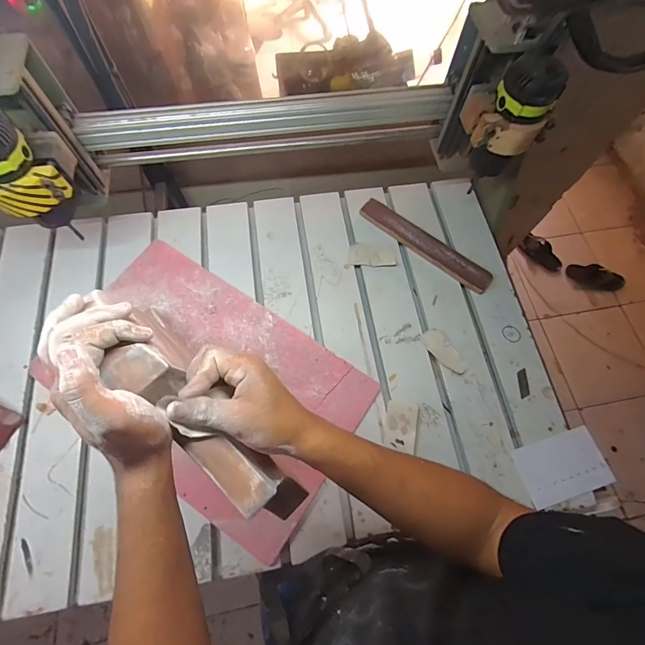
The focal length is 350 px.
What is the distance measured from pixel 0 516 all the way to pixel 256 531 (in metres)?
0.40

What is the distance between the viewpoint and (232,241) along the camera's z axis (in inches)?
29.14

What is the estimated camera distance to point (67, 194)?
520 millimetres

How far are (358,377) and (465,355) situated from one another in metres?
0.21

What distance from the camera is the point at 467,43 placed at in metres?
0.54

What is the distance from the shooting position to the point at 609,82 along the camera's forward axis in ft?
2.91

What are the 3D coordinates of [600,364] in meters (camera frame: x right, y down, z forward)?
(1.138, 0.173, 1.433)

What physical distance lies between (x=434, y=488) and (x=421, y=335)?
1.209 ft

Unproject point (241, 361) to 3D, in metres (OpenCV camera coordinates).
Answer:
(-0.071, 0.034, 0.306)

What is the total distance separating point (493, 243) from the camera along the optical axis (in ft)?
2.43

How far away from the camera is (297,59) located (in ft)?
2.88

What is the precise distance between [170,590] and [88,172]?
0.63m

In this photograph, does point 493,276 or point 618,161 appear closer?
point 493,276

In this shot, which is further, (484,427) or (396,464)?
(484,427)

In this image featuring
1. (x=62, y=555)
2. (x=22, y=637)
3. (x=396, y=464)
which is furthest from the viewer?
(x=22, y=637)

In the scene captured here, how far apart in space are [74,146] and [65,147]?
32 millimetres

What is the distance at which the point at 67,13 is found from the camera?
52.7 centimetres

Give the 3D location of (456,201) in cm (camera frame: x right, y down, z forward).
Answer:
(28.8, -25.9, 75.0)

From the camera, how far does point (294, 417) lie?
12.35 inches

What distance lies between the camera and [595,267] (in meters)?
1.55

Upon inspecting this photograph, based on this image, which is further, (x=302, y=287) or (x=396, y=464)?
(x=302, y=287)

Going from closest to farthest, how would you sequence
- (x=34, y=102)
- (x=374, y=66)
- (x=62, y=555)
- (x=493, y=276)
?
(x=34, y=102), (x=62, y=555), (x=493, y=276), (x=374, y=66)

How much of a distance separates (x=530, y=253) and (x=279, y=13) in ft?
6.81
